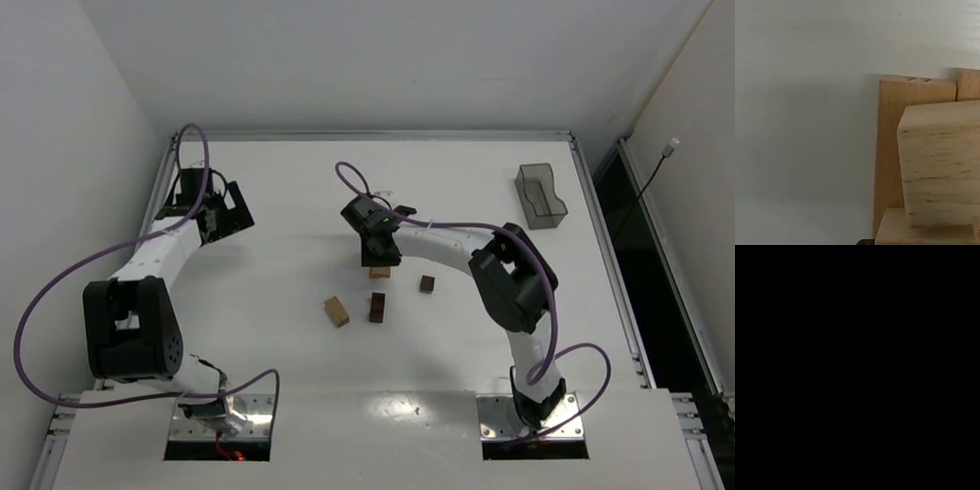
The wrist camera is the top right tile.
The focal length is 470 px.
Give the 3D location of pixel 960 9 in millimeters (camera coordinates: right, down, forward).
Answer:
(34, -36, 154)

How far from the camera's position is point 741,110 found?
17.5cm

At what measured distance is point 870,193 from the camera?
0.173 meters

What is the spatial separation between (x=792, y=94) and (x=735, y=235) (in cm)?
6.1

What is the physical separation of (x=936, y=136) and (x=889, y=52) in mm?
50

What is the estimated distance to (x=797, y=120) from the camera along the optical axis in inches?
6.78

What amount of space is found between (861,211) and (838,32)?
0.065 meters

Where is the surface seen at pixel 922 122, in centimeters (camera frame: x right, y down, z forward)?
(1.7, 0.0, 12.2)

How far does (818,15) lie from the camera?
0.535 ft

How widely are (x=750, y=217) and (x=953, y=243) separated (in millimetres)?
89

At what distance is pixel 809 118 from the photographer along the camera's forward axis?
0.171 m

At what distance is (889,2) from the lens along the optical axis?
158 millimetres

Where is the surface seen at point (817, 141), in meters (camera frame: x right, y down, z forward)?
(-0.014, 0.007, 0.172)

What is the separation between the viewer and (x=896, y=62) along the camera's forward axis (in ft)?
0.530

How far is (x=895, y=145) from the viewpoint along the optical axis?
153 millimetres

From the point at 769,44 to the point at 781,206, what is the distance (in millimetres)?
59

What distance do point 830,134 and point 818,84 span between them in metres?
0.018

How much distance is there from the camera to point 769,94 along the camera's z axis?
17.2 cm

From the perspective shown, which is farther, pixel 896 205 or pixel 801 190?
pixel 801 190
